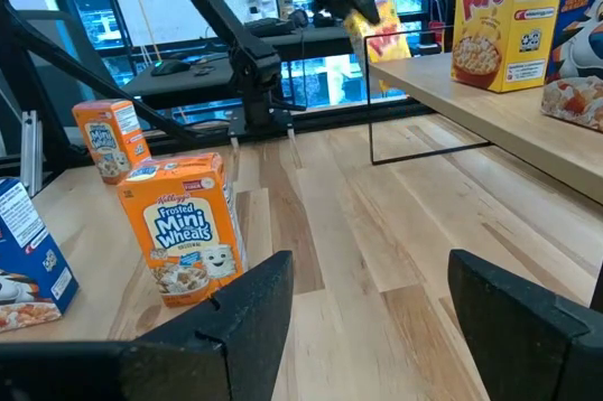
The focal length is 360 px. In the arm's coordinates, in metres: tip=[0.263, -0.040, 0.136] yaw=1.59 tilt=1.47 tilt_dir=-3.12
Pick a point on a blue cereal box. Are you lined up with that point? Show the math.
Blue cereal box: pixel (26, 285)
Spot straight below the gripper: below the image
Offset right in the image ≈ -0.278 m
Offset up in the image ≈ 0.143 m
Image right, in the arm's axes = (cos(yaw), sin(yaw)) = (cos(1.59), sin(1.59)) = (-0.019, 1.000)
Image up, in the arm's axes = (-sin(yaw), cos(yaw)) = (-1.000, -0.019)
Move = offset right × image right + offset up × image up = -0.278 × (-0.019, 1.000) + 0.143 × (-1.000, -0.019) = (-0.138, -0.281) m
Goal = tip + move = (0.263, -0.040) + (-0.138, -0.281) = (0.125, -0.321) m
Length of the move = √((-0.138)² + (-0.281)²) = 0.313 m
Lined up (within 0.02 m)? 0.313 ≥ 0.02, so no
